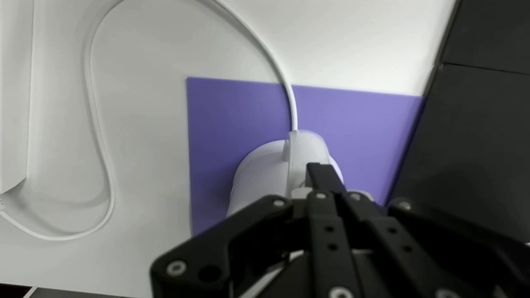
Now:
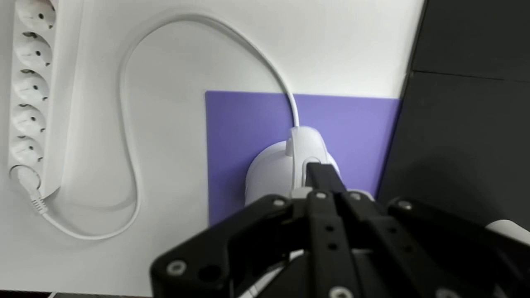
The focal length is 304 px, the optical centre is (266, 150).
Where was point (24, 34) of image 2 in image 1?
out of view
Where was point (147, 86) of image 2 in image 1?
[118, 69]
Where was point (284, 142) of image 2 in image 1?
[280, 143]
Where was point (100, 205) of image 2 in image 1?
[71, 200]
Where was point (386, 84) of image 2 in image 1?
[407, 78]
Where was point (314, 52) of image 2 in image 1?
[320, 35]
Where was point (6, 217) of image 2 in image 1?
out of view
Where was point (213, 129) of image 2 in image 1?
[196, 123]
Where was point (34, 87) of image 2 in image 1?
out of view
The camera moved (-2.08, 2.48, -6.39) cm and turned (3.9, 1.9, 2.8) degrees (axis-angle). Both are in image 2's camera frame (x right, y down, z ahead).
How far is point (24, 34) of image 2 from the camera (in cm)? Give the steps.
Match in image 1: out of view, so can't triangulate
Estimated depth ≈ 33.1 cm
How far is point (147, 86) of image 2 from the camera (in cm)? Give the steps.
Match in image 1: (118, 69)
Lens distortion: small
With the camera's turn undone = (118, 69) rotated by (-3.9, -1.9, -2.8) degrees = (104, 97)
Parallax in x = 104 - 147 = -43 px
Pixels from centre = 104 - 266 = -162 px
Depth = (focal length × move right - pixels from centre × move ahead) / parallax = (304 × (-2.08) - (-162) × (-6.39)) / (-43) = (-632.32 - 1035.18) / (-43) = -1667.5 / (-43) = 38.8 cm
